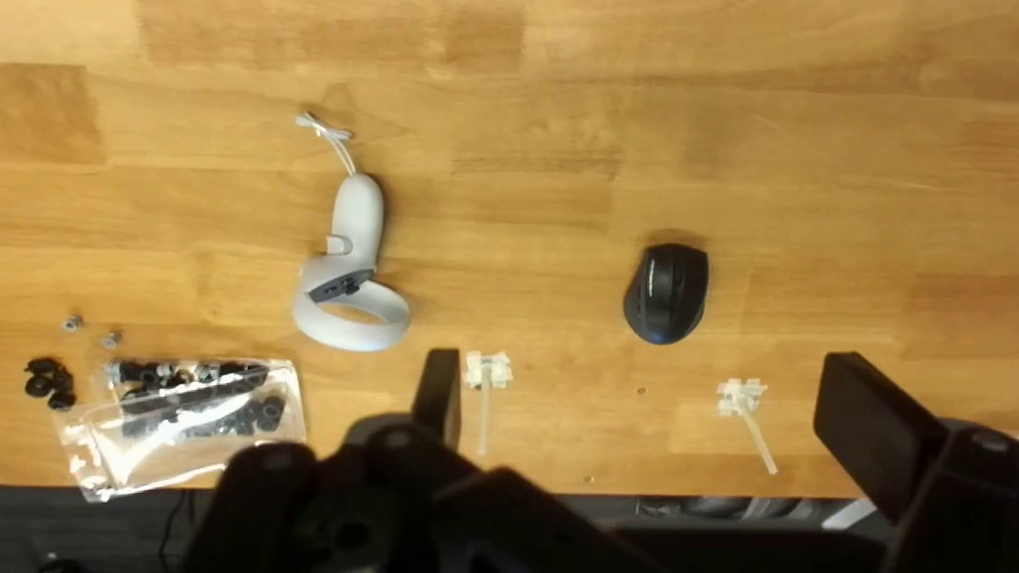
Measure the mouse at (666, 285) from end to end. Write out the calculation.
True size ≈ 9.2 cm
Opposite edges: (657, 344), (674, 242)
Apparent size = sqrt((674 - 657)^2 + (344 - 242)^2) = 103 px
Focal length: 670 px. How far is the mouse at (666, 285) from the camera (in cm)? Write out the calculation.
Depth = focal length * true size / apparent size = 670 * 9.2 / 103 = 59.8 cm
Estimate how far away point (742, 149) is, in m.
0.53
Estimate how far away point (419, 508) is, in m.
0.10
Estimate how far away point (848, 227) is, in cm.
56.5
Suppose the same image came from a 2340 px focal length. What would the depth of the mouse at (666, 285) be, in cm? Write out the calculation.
Depth = focal length * true size / apparent size = 2340 * 9.2 / 103 = 209.0 cm
